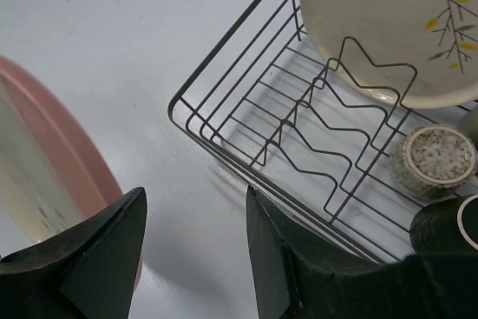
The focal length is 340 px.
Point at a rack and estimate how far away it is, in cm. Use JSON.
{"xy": [270, 120], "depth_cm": 44.1}
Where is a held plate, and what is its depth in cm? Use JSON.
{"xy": [27, 148], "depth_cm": 21.8}
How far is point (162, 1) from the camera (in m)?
0.558
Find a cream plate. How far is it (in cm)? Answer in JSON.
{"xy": [391, 16], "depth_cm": 32.3}
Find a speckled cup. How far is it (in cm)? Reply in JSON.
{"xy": [435, 156], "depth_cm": 32.3}
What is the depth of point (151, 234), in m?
0.433
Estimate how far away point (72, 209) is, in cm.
22.2
